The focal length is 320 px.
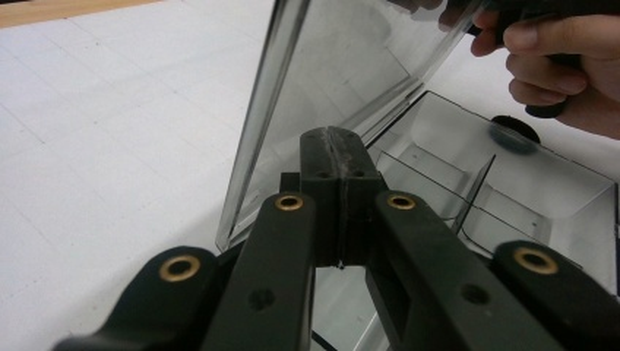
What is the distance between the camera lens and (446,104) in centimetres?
21.6

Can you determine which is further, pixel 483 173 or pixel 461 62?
pixel 461 62

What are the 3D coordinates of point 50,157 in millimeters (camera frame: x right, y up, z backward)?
(-149, 11, -180)

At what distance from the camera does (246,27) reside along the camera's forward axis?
0.35m

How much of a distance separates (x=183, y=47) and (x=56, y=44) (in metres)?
0.10

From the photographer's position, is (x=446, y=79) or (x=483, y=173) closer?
(x=483, y=173)

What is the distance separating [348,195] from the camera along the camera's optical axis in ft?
0.28

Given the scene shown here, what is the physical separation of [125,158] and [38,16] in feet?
0.71

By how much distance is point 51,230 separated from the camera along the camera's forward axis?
151 millimetres

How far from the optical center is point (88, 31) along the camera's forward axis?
0.28 metres

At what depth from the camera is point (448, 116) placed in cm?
22.2

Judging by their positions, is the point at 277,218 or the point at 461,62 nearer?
the point at 277,218

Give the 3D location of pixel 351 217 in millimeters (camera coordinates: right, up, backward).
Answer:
(11, -11, -86)

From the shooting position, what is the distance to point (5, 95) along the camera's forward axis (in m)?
0.21

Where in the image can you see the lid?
(322, 95)

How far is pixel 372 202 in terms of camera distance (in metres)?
0.08

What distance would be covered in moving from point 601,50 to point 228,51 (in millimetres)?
275

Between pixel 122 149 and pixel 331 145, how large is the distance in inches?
5.93
